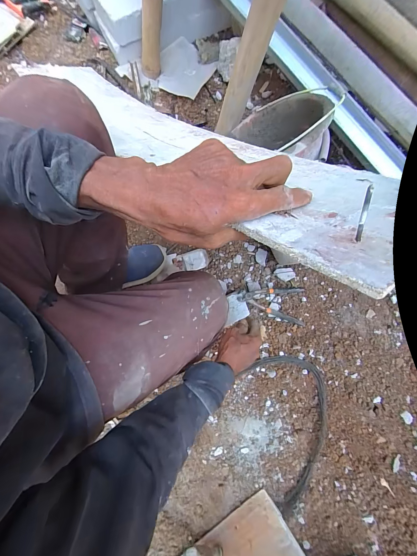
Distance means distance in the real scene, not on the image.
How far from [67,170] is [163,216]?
0.303 ft

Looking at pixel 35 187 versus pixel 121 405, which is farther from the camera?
pixel 121 405

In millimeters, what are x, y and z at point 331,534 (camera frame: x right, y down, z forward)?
(306, 635, 616)

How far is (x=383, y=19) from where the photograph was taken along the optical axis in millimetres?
682

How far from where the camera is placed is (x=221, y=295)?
0.488 metres

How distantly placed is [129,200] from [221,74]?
0.922 m

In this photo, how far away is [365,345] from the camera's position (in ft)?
2.276

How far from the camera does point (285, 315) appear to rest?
0.724m

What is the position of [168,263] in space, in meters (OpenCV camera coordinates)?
(-0.122, -0.045, 0.759)

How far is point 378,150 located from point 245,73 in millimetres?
431

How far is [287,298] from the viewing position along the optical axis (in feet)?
2.435

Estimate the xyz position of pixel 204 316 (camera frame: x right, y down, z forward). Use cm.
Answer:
(-0.8, 7.1, 46.2)

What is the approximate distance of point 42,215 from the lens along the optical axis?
0.819 feet

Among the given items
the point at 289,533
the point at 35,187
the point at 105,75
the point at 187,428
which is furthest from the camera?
the point at 105,75

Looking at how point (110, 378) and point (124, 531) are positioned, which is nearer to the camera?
point (124, 531)

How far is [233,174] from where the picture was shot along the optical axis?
22.2cm

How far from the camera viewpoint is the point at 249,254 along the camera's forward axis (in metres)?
0.767

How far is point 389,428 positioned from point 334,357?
0.216 meters

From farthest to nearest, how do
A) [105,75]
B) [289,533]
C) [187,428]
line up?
[105,75] > [289,533] > [187,428]

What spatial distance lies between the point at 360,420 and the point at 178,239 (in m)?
0.734

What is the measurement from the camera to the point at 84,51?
89.9cm

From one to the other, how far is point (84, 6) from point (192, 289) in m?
1.111

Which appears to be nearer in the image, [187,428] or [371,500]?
[187,428]
